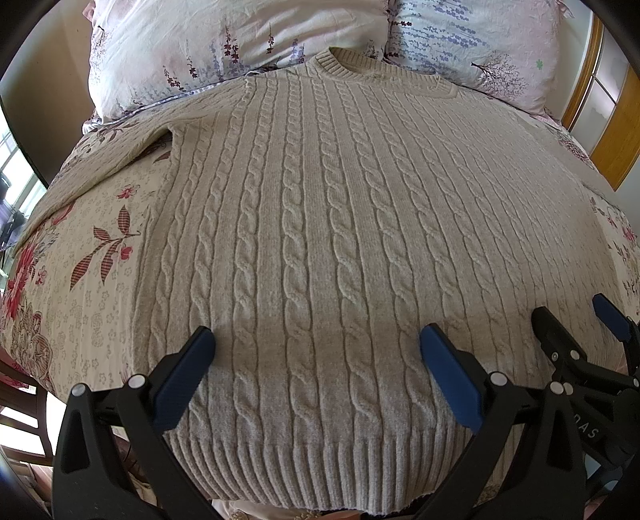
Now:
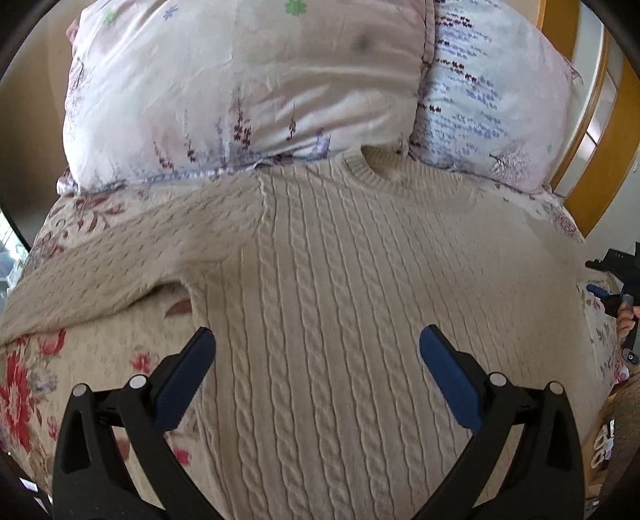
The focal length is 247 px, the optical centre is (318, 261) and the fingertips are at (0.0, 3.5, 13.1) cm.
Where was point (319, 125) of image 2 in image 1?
[292, 37]
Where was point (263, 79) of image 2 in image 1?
[242, 10]
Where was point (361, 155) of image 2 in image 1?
[330, 54]
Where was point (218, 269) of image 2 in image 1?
[198, 122]
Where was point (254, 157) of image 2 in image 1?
[244, 70]
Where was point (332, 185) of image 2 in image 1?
[306, 78]
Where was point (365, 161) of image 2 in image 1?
[336, 60]
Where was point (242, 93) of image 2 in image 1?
[228, 22]
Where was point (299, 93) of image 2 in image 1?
[273, 15]
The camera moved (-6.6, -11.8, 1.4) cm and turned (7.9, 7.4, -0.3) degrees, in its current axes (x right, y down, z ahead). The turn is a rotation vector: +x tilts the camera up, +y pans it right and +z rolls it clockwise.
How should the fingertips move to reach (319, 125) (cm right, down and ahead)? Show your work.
In image 1: (292, 37)
Lens distortion: too large to triangulate
Estimated depth ≈ 24.9 cm
Right of the camera ≈ 0.1 cm
Down from the camera ≈ -15.4 cm
Offset = (right, down, depth) - fingertips = (0.1, -15.4, 24.9) - (0.0, 3.5, 13.1) = (0.1, -18.9, 11.8) cm
Between the fingers? no
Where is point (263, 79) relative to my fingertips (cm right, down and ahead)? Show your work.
In image 1: (242, 10)
Lens distortion: too large to triangulate
Estimated depth ≈ 19.2 cm
Right of the camera ≈ -5.5 cm
Down from the camera ≈ -18.1 cm
Offset = (right, down, depth) - fingertips = (-5.5, -18.1, 19.2) - (0.0, 3.5, 13.1) = (-5.5, -21.6, 6.1) cm
Between the fingers? no
